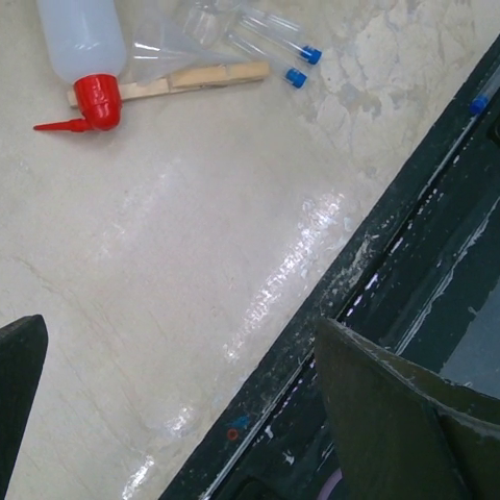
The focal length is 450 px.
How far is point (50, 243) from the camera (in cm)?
36.5
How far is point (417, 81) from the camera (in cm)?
45.2
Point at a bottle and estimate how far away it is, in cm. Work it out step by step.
Pixel: (79, 21)
Edge pixels: (53, 65), (124, 66)
Size in the image = sqrt((124 - 53)^2 + (66 - 65)^2) = 71 px
Actual size ≈ 5.4 cm
Depth = focal length * actual size / size in the image = 450 * 5.4 / 71 = 34.2 cm
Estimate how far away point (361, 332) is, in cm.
41.9
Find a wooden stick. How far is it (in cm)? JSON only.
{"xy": [186, 80], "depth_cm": 38.2}
